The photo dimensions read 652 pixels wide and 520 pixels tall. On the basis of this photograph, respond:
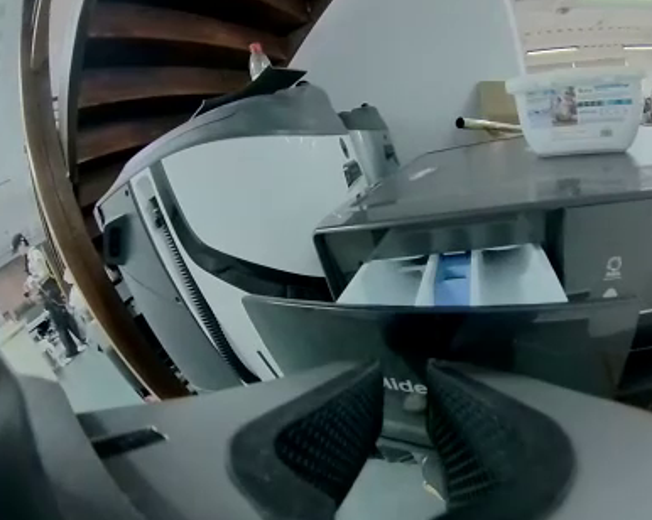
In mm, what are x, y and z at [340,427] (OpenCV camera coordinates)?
(2, 61, 87)

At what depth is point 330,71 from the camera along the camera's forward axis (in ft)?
4.462

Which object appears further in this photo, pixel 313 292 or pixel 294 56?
pixel 294 56

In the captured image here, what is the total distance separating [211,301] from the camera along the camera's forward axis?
53.5 cm

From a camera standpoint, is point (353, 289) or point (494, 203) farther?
point (353, 289)

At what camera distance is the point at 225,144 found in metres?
0.416

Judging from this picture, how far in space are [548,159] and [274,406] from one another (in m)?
0.326

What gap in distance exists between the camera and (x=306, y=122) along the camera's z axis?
0.479 metres

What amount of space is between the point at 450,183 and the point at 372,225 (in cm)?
9.9

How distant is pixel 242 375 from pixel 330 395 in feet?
1.986

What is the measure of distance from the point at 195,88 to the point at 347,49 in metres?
0.874

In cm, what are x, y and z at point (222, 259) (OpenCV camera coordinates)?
(-19.5, 0.0, 49.1)

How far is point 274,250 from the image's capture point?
47.6 centimetres

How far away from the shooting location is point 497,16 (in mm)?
792

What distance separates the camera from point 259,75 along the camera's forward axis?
0.489 metres

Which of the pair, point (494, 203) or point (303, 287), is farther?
point (303, 287)

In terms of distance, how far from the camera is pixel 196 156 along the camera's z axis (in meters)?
0.425
